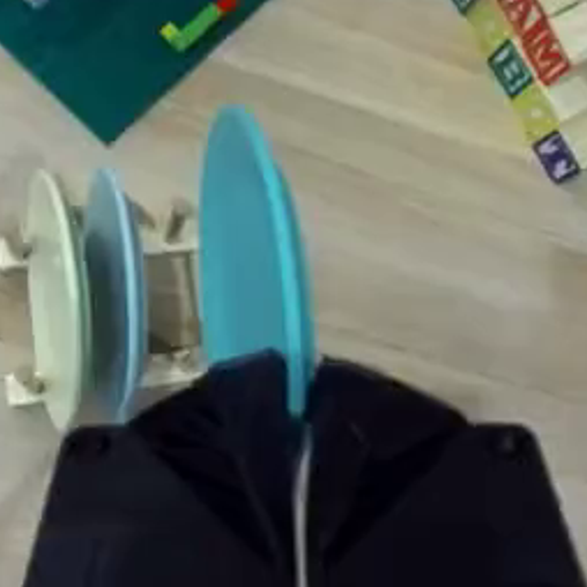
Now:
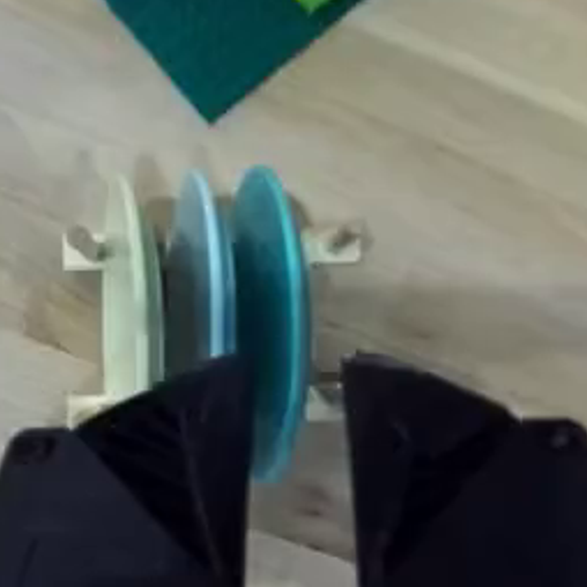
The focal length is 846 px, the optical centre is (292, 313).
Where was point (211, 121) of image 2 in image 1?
[108, 143]
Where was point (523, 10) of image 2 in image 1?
[350, 40]
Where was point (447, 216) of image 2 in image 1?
[310, 204]
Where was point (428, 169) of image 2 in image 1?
[291, 168]
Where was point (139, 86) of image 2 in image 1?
[45, 119]
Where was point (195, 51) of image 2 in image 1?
[89, 88]
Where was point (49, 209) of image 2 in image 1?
out of view
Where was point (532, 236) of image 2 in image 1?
[380, 215]
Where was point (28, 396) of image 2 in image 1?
out of view
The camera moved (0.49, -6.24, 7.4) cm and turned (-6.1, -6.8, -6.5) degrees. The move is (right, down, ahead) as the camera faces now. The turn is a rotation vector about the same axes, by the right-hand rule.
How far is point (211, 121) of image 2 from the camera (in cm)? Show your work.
Same point in image 1: (108, 143)
Lens distortion: small
With the camera's turn undone = (108, 143) rotated by (6.1, 6.8, 6.5) degrees = (233, 36)
Parallax in y = 36 − 121 = -85 px
Pixels from centre = 36 − 313 = -277 px
Depth = (focal length × move down − pixels from centre × move ahead) ÷ parallax = (846 × (-6.24) − (-277) × 7.4) ÷ (-85) = (-5279.04 − (-2049.8)) ÷ (-85) = -3229.24 ÷ (-85) = 38.0 cm
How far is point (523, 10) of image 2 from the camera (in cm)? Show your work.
Same point in image 1: (350, 40)
Lens distortion: small
With the camera's turn undone = (350, 40) rotated by (6.1, 6.8, 6.5) degrees = (495, -54)
Parallax in y = -54 − 10 = -64 px
Pixels from centre = -54 − 313 = -367 px
Depth = (focal length × move down − pixels from centre × move ahead) ÷ parallax = (846 × (-6.24) − (-367) × 7.4) ÷ (-64) = (-5279.04 − (-2715.8)) ÷ (-64) = -2563.24 ÷ (-64) = 40.1 cm
